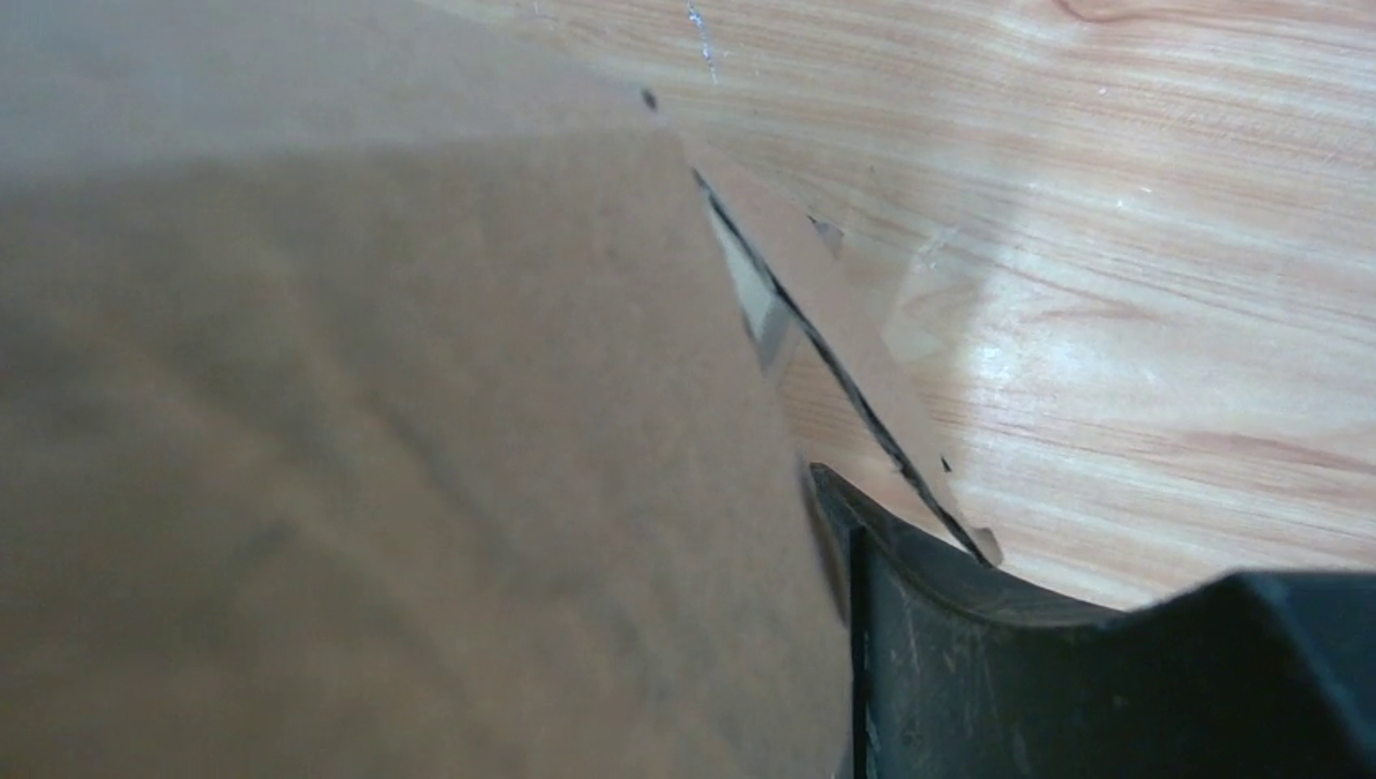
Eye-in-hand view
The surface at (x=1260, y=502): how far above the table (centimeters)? 0 centimeters
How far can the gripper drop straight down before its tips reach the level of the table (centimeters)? 5 centimeters
